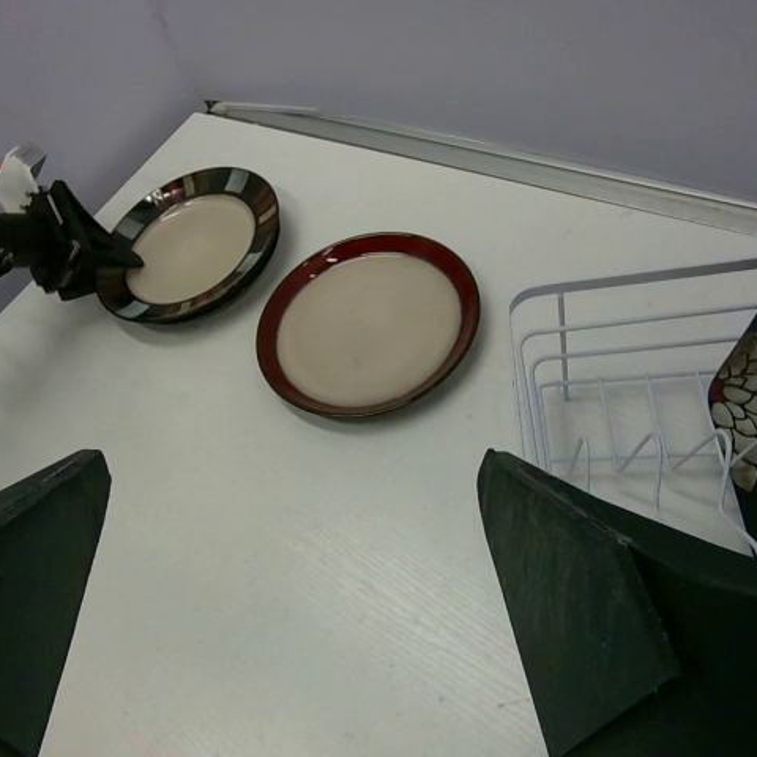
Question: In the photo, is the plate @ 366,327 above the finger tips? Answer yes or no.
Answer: yes

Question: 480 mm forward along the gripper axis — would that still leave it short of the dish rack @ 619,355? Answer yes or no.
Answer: no

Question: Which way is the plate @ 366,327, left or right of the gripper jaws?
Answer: right

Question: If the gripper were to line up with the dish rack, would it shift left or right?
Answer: right

